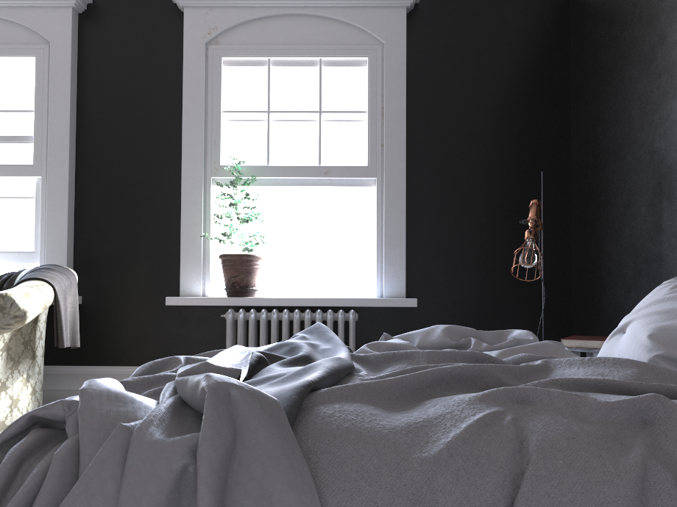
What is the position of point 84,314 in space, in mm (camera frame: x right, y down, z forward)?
(-2125, 509, 5420)

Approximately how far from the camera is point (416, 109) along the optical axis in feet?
18.2

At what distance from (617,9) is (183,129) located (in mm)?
3379

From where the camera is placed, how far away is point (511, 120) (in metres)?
5.53

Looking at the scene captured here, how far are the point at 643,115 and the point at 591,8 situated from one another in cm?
136

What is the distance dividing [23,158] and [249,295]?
7.34ft

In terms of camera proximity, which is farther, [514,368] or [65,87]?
[65,87]

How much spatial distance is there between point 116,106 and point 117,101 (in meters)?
0.05

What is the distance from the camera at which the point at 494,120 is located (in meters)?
5.53

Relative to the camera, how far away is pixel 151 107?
18.2 feet

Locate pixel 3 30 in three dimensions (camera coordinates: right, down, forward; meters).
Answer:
(-2.81, -1.87, 5.48)

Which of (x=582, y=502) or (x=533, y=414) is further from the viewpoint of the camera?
(x=533, y=414)

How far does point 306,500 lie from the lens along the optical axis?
48.5 inches

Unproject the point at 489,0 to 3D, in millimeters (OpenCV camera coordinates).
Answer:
(1276, -2140, 5595)

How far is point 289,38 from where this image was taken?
5477mm

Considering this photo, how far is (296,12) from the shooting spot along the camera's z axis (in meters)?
5.45

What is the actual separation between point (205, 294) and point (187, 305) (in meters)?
0.23

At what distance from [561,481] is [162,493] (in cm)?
78

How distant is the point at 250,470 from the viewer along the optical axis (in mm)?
1237

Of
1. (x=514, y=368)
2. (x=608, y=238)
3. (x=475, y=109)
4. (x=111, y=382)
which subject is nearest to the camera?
(x=111, y=382)

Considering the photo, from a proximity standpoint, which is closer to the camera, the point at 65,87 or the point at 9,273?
the point at 9,273

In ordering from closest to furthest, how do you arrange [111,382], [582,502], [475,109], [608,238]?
[582,502] → [111,382] → [608,238] → [475,109]

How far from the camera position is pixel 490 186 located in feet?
18.0
